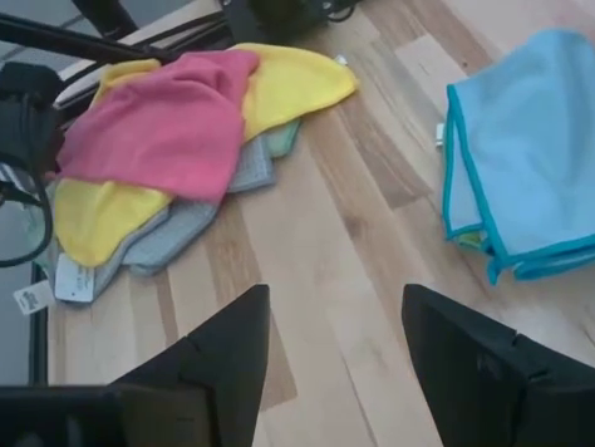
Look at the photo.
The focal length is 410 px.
how far forward must the claw go to be level with the white tag located at (74, 289)
Report lengths in cm. 25.9 cm
how far forward must the claw go to be level with the pink towel located at (155, 138)
Report lengths in cm. 31.7 cm
how far forward must the claw go to be level with the yellow towel located at (300, 82)
Report lengths in cm. 37.7 cm
What's the left-right and up-down distance between where the gripper is pointing and the yellow towel located at (300, 82) in cm? 0.8 cm left, 4.8 cm up
How far left/right must the TCP travel to sit in line with the pink towel located at (155, 138) in cm? 15.4 cm left
